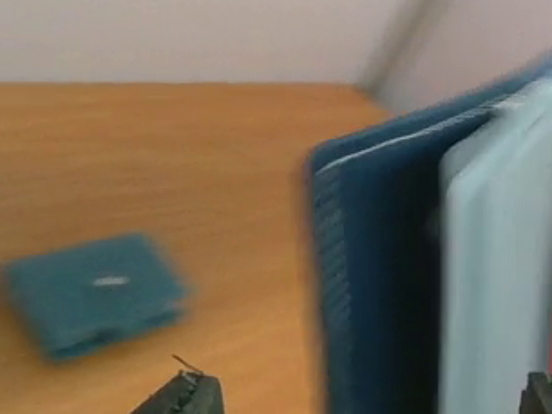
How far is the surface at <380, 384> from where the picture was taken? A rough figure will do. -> 0.15m
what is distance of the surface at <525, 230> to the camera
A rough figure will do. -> 0.15m
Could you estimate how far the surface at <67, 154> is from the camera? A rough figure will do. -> 0.61m
